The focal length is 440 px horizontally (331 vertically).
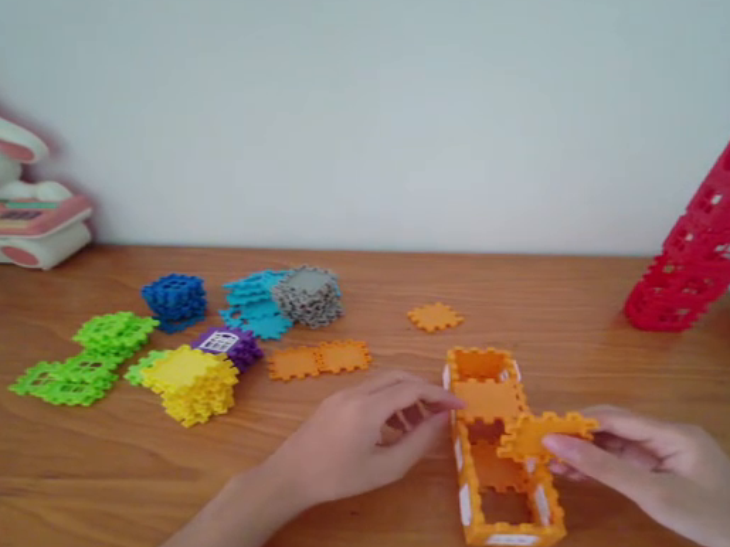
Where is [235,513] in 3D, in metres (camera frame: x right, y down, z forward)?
(-0.075, 0.180, 0.222)

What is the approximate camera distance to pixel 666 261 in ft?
1.49

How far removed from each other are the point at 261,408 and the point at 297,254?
1.197 feet

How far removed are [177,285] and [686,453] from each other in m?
0.50

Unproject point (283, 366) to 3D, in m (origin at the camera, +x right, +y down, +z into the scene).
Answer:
(-0.083, 0.123, 0.432)

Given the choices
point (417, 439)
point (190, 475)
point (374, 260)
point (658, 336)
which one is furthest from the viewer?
point (374, 260)

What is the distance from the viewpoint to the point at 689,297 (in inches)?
16.91

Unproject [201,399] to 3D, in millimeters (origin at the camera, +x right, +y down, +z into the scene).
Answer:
(-138, 139, 352)

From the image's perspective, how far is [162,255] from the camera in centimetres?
72.5

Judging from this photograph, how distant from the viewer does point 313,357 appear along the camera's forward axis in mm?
442

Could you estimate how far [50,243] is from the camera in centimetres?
61.3

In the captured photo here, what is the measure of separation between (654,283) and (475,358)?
0.794 ft

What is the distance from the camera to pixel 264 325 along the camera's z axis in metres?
0.50

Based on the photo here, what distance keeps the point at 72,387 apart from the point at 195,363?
0.15 m

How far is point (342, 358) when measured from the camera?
0.44 m

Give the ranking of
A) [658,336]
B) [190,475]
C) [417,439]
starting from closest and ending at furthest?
[417,439]
[190,475]
[658,336]

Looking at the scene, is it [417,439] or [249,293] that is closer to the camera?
[417,439]

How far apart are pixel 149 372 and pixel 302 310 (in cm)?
17.1

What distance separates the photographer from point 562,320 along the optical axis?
48.8cm

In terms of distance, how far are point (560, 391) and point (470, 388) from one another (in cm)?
10.8

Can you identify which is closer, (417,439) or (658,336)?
(417,439)

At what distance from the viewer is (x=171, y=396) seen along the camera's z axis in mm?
337
